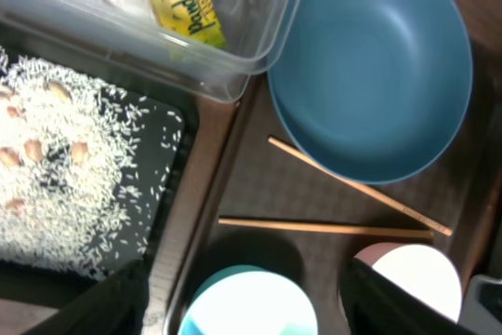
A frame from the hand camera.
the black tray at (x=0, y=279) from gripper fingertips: 25.2 cm
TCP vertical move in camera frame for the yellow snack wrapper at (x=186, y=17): up
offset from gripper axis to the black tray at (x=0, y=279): left: 19.6 cm, down: 11.6 cm
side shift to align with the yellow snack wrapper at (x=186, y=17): left: 4.4 cm
